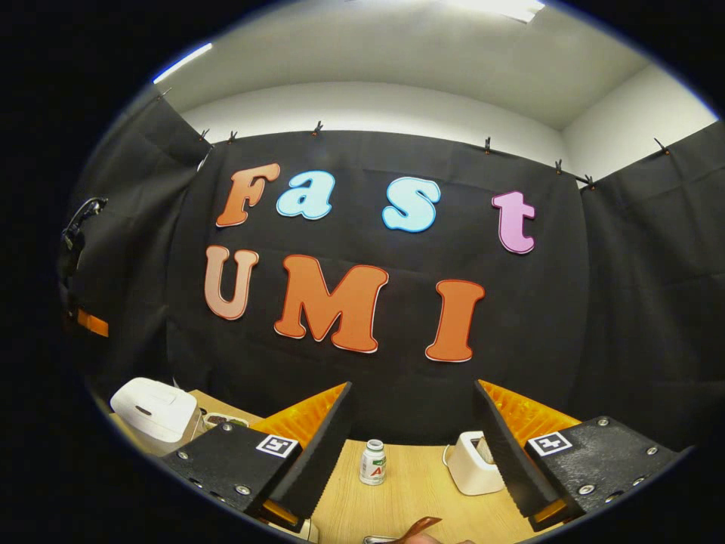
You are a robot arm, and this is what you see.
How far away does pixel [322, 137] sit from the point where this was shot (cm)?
90.4 cm from the camera.
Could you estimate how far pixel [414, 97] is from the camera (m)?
Its depth is about 1.325 m.
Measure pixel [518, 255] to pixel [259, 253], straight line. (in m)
Just about 0.923 m.
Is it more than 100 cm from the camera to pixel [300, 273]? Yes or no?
no
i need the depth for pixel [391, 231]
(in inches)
The depth is 30.8 in.
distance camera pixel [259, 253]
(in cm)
81.8 cm, roughly.
